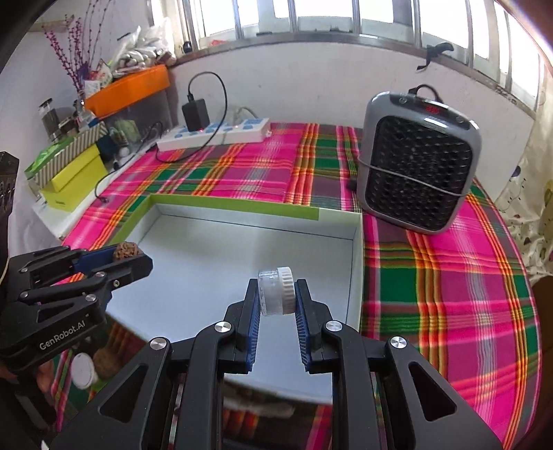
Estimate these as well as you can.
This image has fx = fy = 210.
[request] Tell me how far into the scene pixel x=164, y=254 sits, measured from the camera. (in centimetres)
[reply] about 20.5 cm
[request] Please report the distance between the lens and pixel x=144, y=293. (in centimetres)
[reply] about 17.5 cm
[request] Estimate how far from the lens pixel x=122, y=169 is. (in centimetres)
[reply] about 39.8 cm
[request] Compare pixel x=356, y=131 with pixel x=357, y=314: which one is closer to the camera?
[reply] pixel x=357, y=314
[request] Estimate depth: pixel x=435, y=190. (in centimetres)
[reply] about 14.7 cm
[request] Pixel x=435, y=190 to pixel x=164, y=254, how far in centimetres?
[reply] about 27.4 cm
